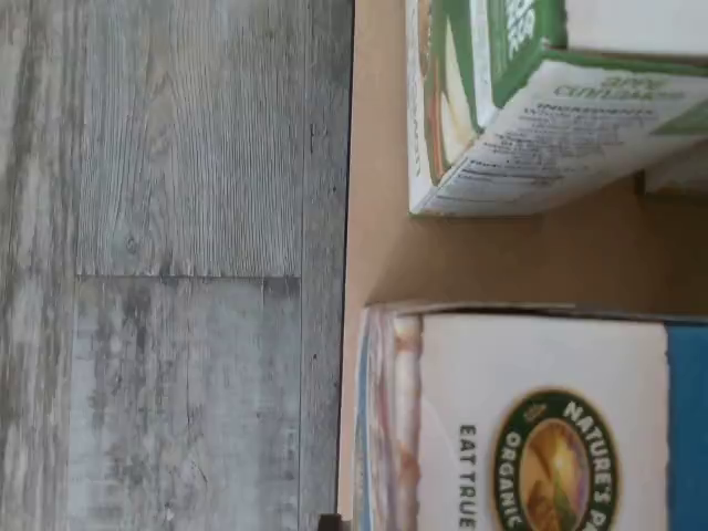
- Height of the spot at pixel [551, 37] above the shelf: 201 millimetres.
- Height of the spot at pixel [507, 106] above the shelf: 173 millimetres.
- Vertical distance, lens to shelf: 315 millimetres.
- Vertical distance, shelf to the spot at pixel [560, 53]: 200 millimetres.
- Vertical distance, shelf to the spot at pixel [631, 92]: 185 millimetres.
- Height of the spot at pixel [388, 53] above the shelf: 0 millimetres.
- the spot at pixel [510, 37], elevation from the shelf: 185 millimetres.
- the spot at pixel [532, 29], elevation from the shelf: 197 millimetres.
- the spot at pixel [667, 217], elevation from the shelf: 0 millimetres.
